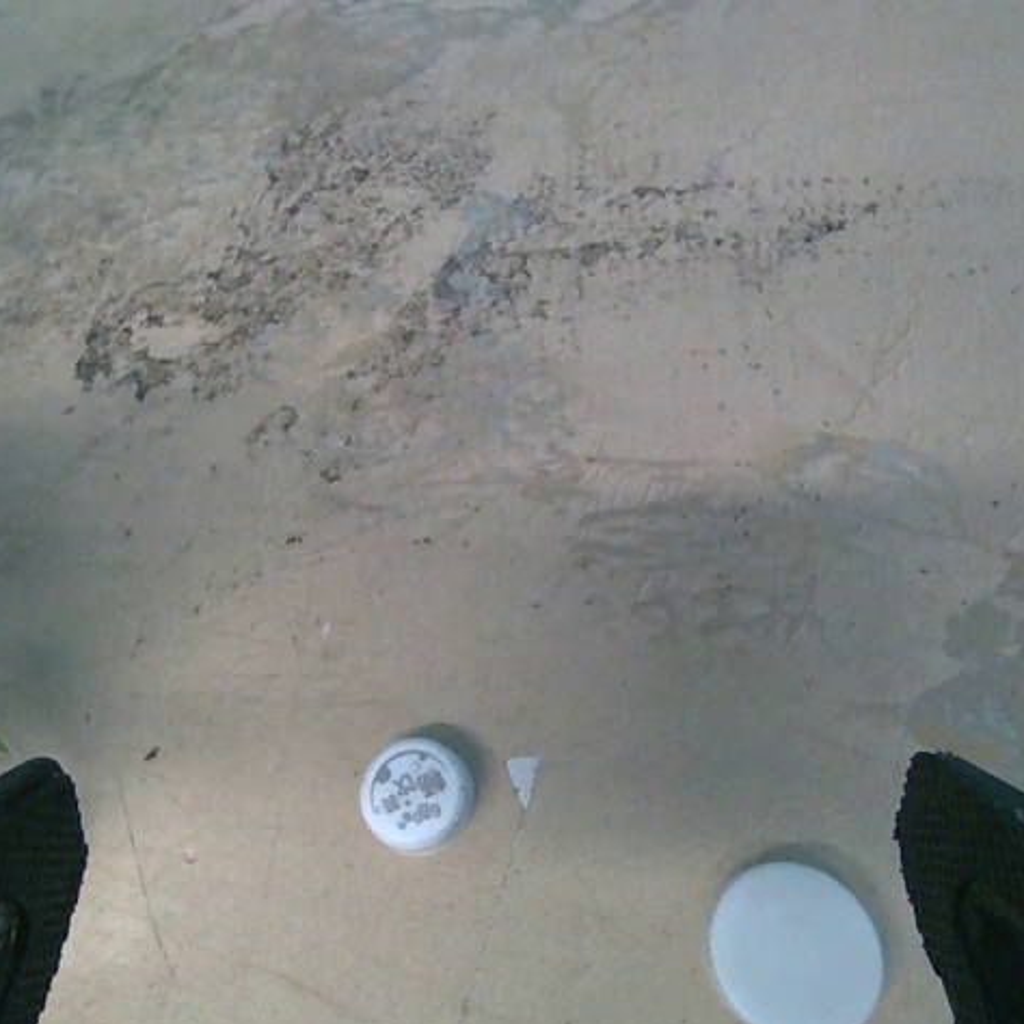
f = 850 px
Numbering the items starting from the image's left edge, which gets number 1, the printed bottle cap at pixel column 415, row 793 or the plain white cap at pixel column 798, row 947?
A) the printed bottle cap
B) the plain white cap
Answer:
A
Rotating the picture 90 degrees counterclockwise, which would sit farther right, the printed bottle cap at pixel column 415, row 793 or the plain white cap at pixel column 798, row 947?
A) the printed bottle cap
B) the plain white cap
Answer:
B
In a Ken Burns effect going from the plain white cap at pixel column 798, row 947 to the tiny white chip at pixel column 523, row 780, does the view drift right or left?
A) right
B) left
Answer:
B
